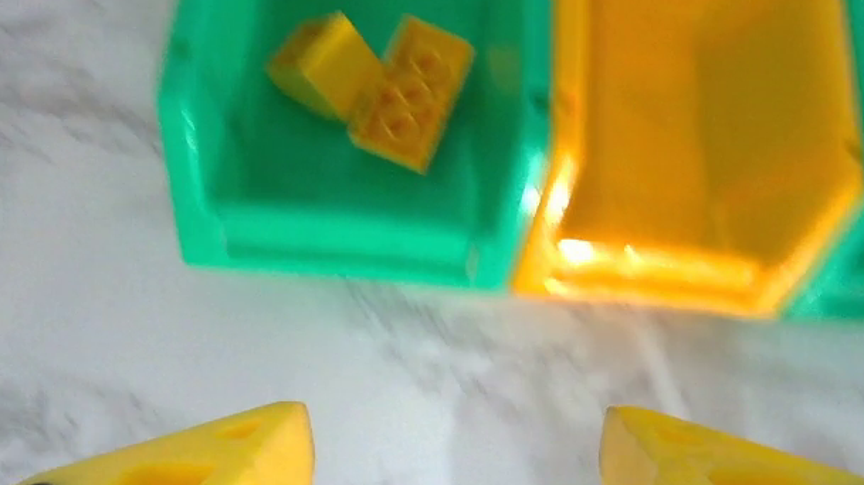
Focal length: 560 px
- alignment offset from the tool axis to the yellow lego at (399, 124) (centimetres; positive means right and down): (-2.6, -0.8)
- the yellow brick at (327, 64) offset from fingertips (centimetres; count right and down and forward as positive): (-5.5, -3.1, +16.5)
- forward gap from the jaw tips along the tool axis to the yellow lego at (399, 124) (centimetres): 15.9
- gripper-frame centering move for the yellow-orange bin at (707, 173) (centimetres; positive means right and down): (+12.4, +2.7)
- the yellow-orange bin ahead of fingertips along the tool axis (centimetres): 19.8
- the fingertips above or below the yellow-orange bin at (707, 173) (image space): below
